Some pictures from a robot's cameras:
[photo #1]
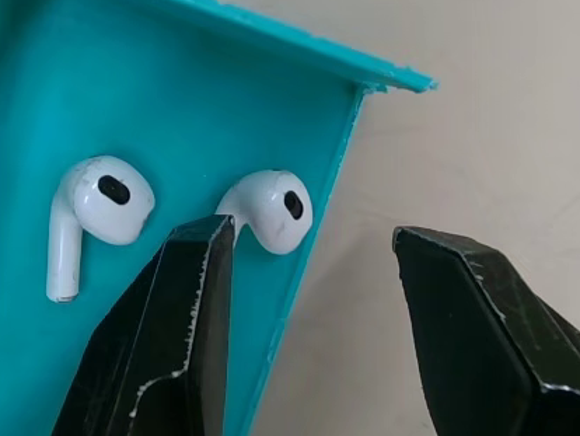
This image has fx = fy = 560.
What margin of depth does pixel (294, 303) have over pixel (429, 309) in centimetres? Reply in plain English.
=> The range offset of pixel (294, 303) beyond pixel (429, 309) is 2.9 cm.
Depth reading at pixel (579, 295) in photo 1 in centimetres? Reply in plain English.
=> The camera depth at pixel (579, 295) in photo 1 is 14.5 cm.
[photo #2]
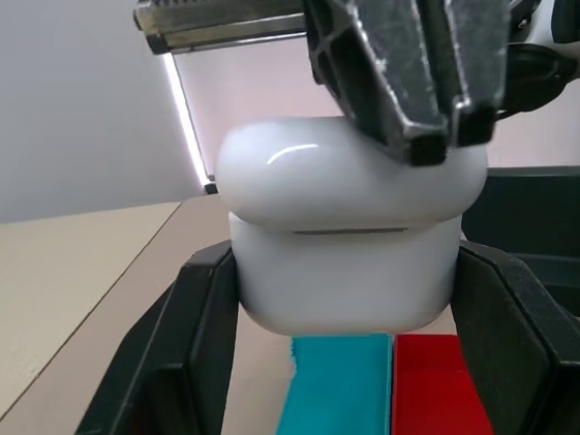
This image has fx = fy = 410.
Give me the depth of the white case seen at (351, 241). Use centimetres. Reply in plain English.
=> The camera is separated from the white case seen at (351, 241) by 8.3 cm.
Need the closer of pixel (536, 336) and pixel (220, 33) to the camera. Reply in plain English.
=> Comparing pixel (536, 336) with pixel (220, 33), the nearer to the camera is pixel (536, 336).
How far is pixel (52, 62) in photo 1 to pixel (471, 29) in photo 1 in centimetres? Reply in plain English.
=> Taking depth into account, pixel (52, 62) in photo 1 and pixel (471, 29) in photo 1 are 8.6 cm apart.
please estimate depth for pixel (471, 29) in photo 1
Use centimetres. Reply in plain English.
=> Seen from the camera, pixel (471, 29) in photo 1 lies at a depth of 11.8 cm.
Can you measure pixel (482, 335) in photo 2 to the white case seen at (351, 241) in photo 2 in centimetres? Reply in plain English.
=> Pixel (482, 335) in photo 2 and the white case seen at (351, 241) in photo 2 are 3.1 cm apart.
